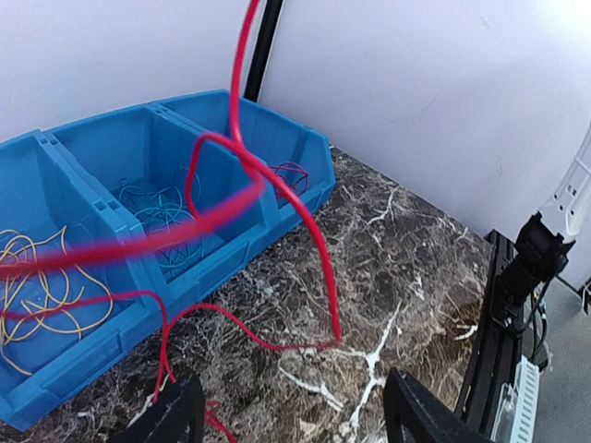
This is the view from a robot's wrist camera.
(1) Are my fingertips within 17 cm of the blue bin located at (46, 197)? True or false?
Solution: false
